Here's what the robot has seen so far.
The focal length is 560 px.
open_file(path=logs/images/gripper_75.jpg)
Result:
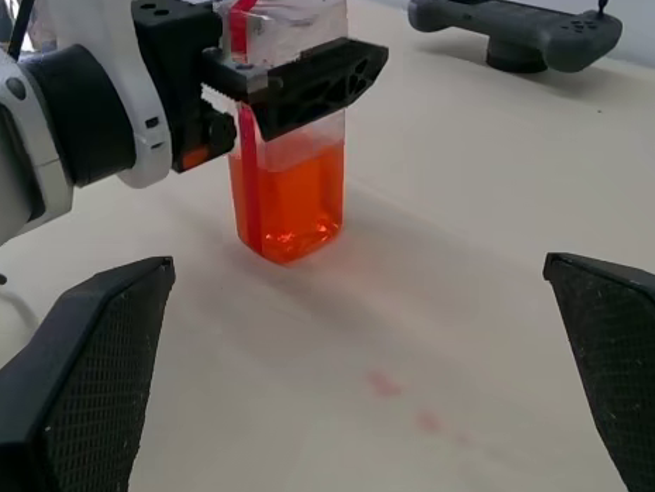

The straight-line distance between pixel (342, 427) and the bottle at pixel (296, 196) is 12.7cm.
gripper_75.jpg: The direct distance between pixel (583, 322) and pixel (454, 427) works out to 13.7cm.
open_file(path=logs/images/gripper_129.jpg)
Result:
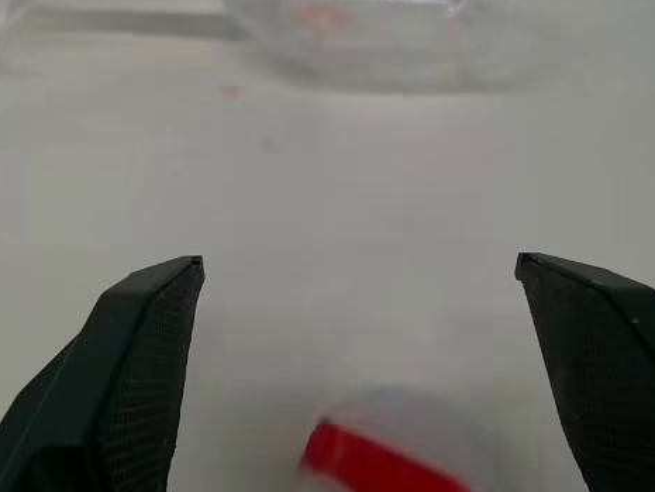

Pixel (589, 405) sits 8.0cm from the camera.
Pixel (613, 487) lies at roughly 7.5cm from the camera.
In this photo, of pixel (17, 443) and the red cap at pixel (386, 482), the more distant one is the red cap at pixel (386, 482).
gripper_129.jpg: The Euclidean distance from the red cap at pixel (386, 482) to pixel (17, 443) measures 6.2cm.
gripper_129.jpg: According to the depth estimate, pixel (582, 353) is 8.3cm from the camera.
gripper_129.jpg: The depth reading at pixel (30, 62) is 18.6cm.
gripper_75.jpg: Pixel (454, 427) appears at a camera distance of 21.8cm.
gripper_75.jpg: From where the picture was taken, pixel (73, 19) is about 19.3cm away.
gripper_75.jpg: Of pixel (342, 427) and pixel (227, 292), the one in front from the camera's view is pixel (342, 427).
